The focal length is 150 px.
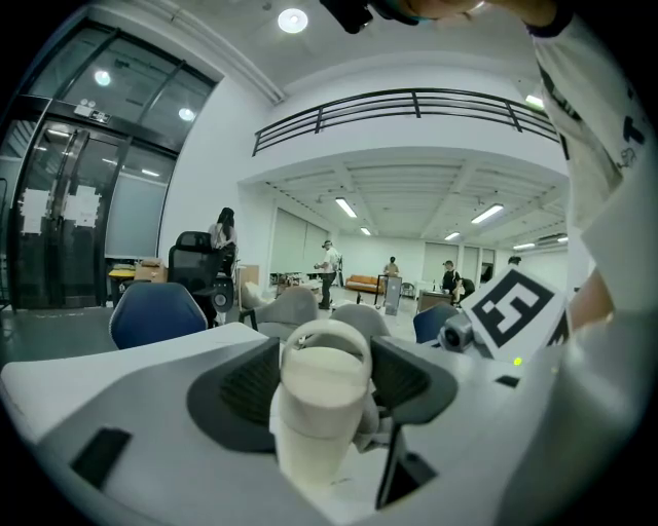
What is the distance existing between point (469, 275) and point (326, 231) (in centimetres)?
582.5

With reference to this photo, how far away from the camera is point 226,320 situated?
1.970 meters

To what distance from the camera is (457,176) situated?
6.103ft

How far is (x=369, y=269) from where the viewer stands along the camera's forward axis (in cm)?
587.0

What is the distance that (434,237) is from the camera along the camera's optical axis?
5095 millimetres

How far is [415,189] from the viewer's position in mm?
2668

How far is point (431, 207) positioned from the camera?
10.656 ft

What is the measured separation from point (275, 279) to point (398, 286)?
3262mm

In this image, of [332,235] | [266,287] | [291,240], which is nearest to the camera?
[266,287]

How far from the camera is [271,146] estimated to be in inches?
95.92

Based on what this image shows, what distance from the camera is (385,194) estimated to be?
124.00 inches

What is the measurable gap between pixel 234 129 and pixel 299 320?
142.16 inches

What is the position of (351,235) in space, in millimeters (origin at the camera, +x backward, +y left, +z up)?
(-6052, -972, 1069)

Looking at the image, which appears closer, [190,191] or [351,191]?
[190,191]

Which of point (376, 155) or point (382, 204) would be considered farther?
point (382, 204)

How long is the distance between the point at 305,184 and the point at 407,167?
2.049 m

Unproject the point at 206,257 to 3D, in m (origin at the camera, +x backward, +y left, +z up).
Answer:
(-1.106, 1.011, 0.043)
